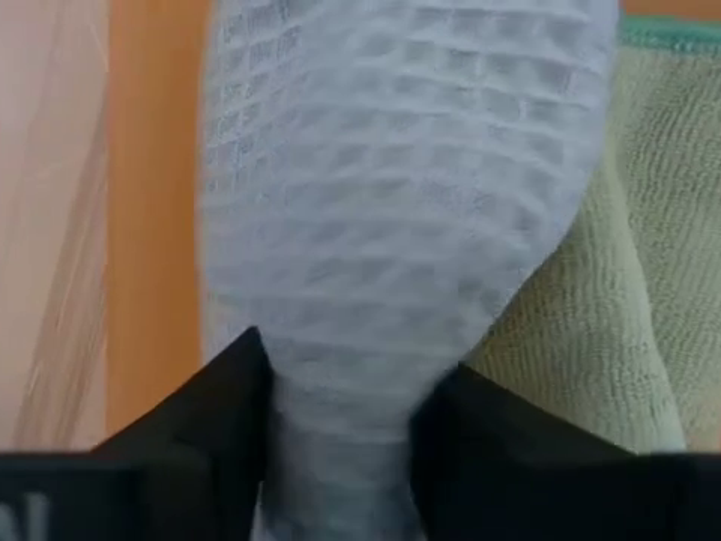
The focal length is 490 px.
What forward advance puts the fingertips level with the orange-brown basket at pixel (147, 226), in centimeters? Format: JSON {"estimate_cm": 6.8}
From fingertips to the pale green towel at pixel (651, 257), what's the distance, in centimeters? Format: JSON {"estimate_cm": 10.3}
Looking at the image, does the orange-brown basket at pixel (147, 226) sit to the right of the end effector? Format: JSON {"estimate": false}
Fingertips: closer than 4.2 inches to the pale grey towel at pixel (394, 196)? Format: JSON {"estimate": true}
